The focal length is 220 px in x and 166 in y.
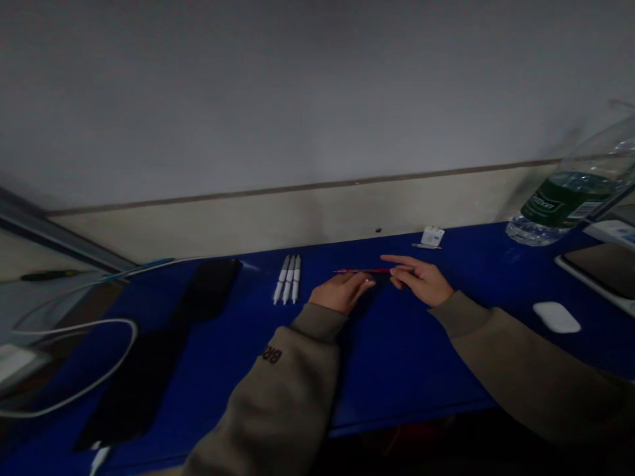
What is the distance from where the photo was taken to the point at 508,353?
0.716 ft

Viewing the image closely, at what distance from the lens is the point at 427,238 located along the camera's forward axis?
43.4 cm

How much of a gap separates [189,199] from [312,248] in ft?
0.878

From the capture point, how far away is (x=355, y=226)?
0.476 metres

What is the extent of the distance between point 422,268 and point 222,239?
43.6cm

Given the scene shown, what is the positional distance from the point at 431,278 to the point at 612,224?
1.637 feet

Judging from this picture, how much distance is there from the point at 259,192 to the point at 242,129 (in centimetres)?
13.5

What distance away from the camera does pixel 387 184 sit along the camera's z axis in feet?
1.275

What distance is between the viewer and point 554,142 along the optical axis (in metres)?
0.301

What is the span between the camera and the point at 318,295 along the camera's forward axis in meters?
0.341

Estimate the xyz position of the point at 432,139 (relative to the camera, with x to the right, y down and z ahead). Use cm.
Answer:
(19.8, -22.8, 34.4)

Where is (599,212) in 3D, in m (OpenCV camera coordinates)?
(0.707, -0.089, 0.406)

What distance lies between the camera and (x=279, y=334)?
0.304m

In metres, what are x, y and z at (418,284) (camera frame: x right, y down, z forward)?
(0.148, 0.092, 0.294)

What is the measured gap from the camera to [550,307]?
0.884 feet

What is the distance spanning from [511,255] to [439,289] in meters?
0.314

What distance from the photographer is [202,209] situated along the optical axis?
510 mm

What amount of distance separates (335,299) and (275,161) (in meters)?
0.317
